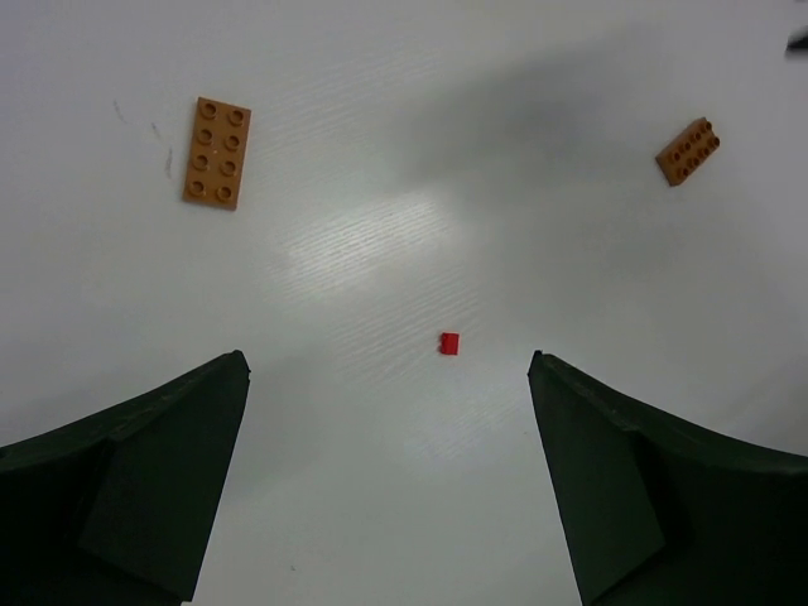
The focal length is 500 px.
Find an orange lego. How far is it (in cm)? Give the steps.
Position in the image: (220, 125)
Edge pixels: (208, 205), (225, 104)
Size in pixels = √((225 − 208)² + (205 − 104)²) = 102 px
True size ≈ 6.3 cm
Distance from the camera = focal length × true size ÷ size in pixels = 500 × 6.3 ÷ 102 = 30.9 cm
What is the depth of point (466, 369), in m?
0.374
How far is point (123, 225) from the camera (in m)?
0.294
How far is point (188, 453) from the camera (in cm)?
11.1
